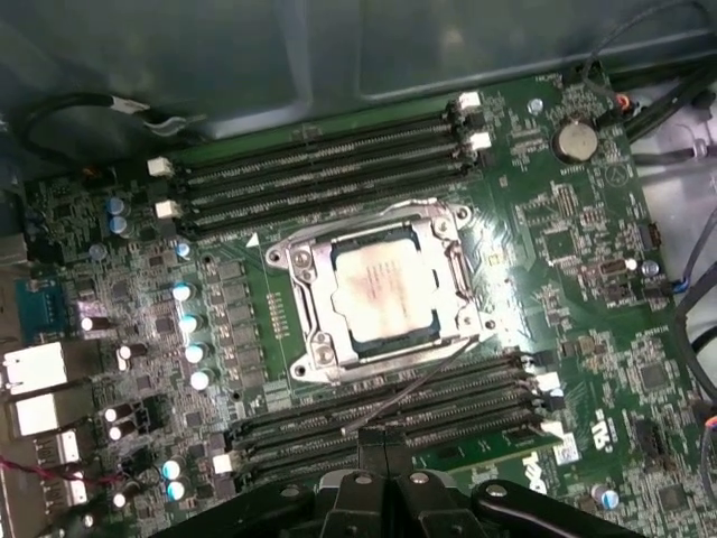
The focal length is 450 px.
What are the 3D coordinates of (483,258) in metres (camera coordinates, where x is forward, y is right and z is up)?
(0.219, 0.063, 0.008)

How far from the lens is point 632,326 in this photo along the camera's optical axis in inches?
8.67

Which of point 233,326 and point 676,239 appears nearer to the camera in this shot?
point 233,326

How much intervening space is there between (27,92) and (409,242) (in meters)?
0.16

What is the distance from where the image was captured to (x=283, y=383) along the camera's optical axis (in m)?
0.21

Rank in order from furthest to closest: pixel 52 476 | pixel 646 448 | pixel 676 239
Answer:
pixel 676 239
pixel 646 448
pixel 52 476

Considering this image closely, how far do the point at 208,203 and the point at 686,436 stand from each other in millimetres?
259

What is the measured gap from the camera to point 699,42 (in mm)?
236

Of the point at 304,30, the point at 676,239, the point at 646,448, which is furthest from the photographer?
the point at 676,239

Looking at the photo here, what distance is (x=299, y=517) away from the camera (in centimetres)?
9.8

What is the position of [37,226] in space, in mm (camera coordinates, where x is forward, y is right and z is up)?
(208, -151, 22)

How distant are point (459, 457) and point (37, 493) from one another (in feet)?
0.58

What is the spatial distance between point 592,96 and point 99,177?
0.25 meters

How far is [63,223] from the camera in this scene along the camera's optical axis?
0.21 meters

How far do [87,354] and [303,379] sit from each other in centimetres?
9.7

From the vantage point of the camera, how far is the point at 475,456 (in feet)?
0.62

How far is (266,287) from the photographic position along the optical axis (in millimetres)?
214

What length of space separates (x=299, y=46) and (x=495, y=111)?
4.38 inches

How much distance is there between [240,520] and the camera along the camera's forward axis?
0.305 ft

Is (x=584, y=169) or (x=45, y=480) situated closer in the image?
(x=45, y=480)

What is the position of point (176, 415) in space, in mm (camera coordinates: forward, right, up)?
(206, -84, -66)

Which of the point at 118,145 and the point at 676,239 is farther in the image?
the point at 676,239

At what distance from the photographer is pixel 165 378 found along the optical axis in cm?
20.7
